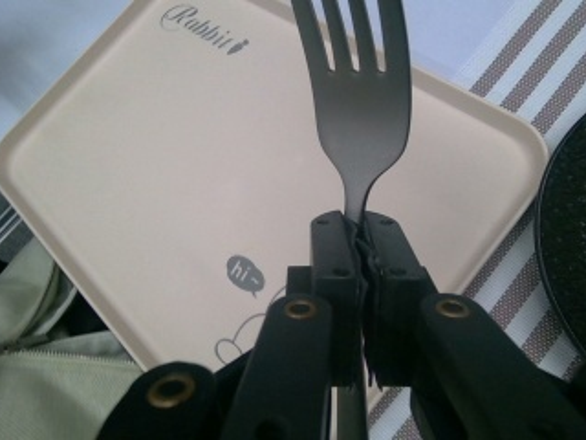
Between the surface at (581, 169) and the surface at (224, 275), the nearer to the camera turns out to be the surface at (581, 169).
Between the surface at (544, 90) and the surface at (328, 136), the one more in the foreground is the surface at (328, 136).
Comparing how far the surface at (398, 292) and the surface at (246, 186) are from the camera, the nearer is the surface at (398, 292).
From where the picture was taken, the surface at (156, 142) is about thirty-three centimetres away.
